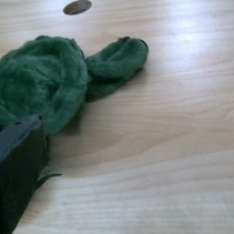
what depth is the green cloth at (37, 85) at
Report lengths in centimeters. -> 22 cm
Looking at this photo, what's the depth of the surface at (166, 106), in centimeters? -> 24 cm
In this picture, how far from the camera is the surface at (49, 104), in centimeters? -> 21 cm
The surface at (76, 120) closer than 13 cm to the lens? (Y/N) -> N
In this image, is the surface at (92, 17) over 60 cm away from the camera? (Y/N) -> N
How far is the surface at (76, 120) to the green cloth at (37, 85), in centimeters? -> 5 cm
